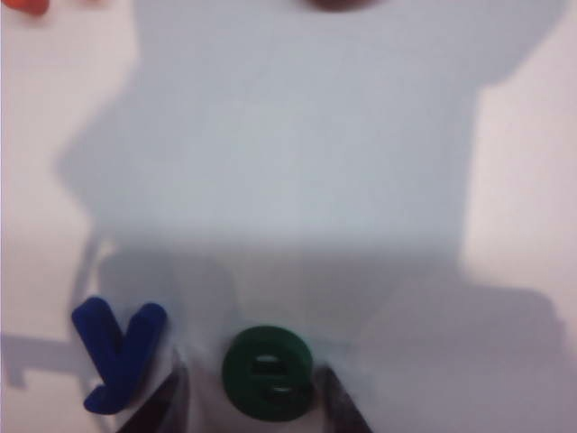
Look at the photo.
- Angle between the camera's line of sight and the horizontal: 71 degrees
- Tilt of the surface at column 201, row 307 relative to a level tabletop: 0 degrees
